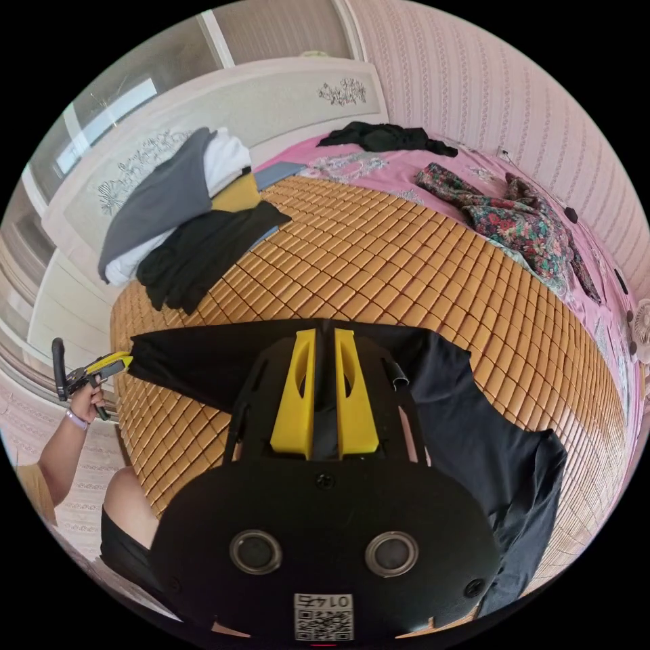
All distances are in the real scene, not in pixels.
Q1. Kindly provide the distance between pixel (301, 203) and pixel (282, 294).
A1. Taking depth into account, pixel (301, 203) and pixel (282, 294) are 0.268 m apart.

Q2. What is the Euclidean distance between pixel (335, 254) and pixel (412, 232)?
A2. The real-world distance between pixel (335, 254) and pixel (412, 232) is approximately 0.149 m.

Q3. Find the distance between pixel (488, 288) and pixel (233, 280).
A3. Between pixel (488, 288) and pixel (233, 280), the distance is 0.445 m.

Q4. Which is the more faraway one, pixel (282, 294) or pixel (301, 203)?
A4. Of the pair pixel (282, 294) and pixel (301, 203), the one farther out is pixel (301, 203).

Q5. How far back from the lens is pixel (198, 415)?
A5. The camera sees pixel (198, 415) at a depth of 0.235 m.

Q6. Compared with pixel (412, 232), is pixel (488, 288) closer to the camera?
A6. yes

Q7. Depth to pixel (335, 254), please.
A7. Seen from the camera, pixel (335, 254) lies at a depth of 0.304 m.

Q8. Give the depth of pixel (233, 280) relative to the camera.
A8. Seen from the camera, pixel (233, 280) lies at a depth of 0.328 m.

